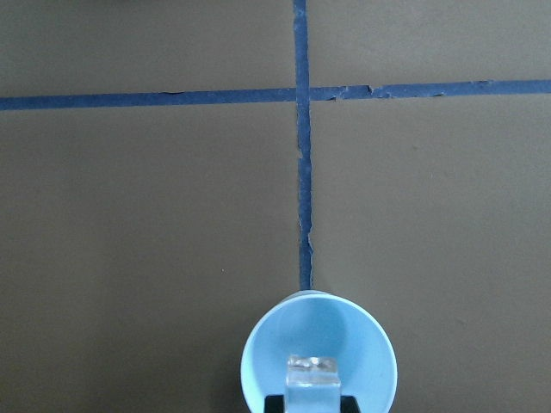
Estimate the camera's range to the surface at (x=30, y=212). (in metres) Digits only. 0.295
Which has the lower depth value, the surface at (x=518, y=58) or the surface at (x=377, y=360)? surface at (x=377, y=360)
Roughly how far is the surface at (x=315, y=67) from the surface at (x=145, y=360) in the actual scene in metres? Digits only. 0.245
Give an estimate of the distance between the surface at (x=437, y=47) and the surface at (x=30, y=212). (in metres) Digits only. 0.322
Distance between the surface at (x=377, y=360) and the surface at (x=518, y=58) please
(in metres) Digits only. 0.233
